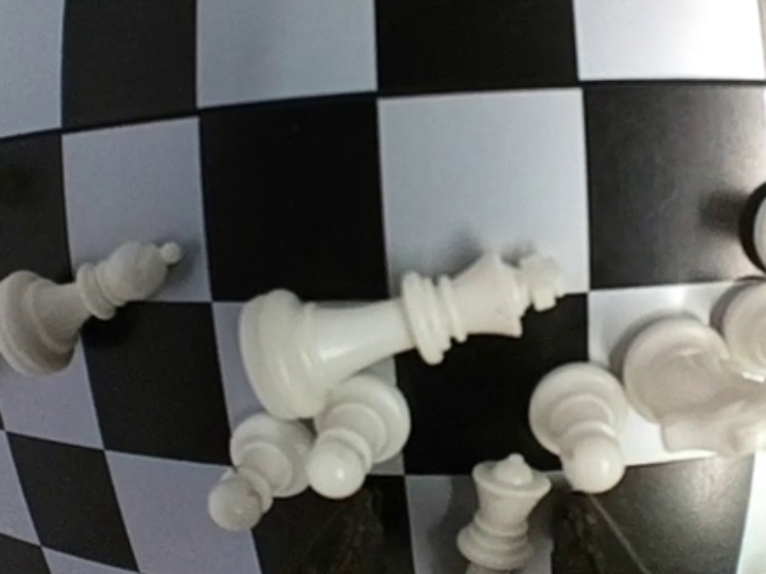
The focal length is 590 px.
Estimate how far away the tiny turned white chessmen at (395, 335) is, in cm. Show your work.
True size ≈ 3.9 cm
Edges: (244, 362), (523, 314)
Size in pixels = √((523 - 244)² + (362 - 314)²) = 283 px
Distance = focal length · true size / size in pixels = 590 · 3.9 / 283 = 8.1 cm
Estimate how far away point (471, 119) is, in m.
0.090
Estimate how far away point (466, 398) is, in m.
0.093
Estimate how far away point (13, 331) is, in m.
0.078
